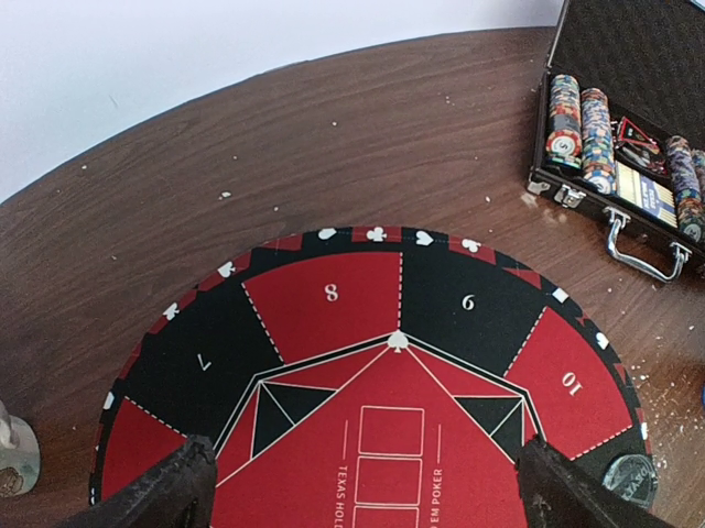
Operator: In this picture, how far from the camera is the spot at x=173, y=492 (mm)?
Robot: The spot at x=173, y=492 sits about 70 millimetres away.
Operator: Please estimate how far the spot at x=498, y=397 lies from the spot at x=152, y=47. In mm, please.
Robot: Somewhere around 493 millimetres.
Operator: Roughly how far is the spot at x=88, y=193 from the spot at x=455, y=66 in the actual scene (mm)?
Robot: approx 484 millimetres
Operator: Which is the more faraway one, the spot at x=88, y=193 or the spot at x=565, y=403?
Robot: It's the spot at x=88, y=193.
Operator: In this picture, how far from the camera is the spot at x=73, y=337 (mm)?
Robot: Approximately 266 millimetres.
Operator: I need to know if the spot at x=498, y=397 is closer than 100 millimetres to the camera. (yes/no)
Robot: No.
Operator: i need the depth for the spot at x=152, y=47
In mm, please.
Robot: The depth is 317 millimetres.
